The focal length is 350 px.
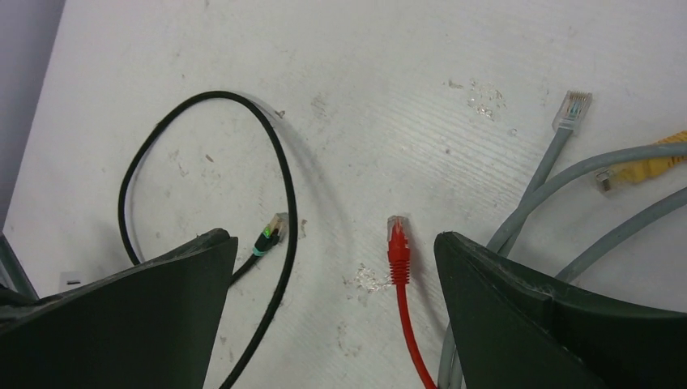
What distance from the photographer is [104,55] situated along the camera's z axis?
0.442 m

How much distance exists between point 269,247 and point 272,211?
3.0cm

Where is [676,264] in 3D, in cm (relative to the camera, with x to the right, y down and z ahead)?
(16.1, 3.4, 16.6)

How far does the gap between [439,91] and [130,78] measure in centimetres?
37.0

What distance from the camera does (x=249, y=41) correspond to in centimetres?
31.5

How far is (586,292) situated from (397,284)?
0.474 feet

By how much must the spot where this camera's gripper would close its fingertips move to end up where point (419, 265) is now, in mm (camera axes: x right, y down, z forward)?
(54, 29, 82)

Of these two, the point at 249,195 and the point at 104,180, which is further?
the point at 104,180

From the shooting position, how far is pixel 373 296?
24.6cm

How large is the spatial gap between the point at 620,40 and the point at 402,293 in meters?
0.182

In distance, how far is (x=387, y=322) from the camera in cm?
24.1

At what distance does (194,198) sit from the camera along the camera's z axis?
34.6 centimetres

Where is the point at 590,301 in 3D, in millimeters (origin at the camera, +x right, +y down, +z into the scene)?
(53, 23, 73)

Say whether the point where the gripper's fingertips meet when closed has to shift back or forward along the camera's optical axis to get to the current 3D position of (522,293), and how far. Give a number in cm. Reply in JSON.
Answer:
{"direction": "back", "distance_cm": 6.8}

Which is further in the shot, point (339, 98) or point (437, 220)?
point (339, 98)

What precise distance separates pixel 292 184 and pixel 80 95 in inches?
15.49

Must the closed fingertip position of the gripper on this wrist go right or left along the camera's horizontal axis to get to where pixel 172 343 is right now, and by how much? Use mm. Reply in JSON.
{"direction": "left", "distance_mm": 43}

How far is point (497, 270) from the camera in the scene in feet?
0.317

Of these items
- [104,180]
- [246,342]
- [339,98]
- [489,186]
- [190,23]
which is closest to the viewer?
[489,186]

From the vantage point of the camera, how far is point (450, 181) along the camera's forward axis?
0.223m

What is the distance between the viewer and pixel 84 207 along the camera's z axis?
45.6 centimetres

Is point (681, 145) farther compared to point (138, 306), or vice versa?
point (681, 145)

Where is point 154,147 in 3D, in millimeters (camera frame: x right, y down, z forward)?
(-204, -51, 383)

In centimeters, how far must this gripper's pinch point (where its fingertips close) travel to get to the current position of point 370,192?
10.6

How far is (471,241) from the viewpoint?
0.124 m

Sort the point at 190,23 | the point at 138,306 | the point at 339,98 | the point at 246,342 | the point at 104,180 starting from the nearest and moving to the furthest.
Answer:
the point at 138,306 < the point at 339,98 < the point at 246,342 < the point at 190,23 < the point at 104,180

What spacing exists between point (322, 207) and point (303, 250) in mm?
39
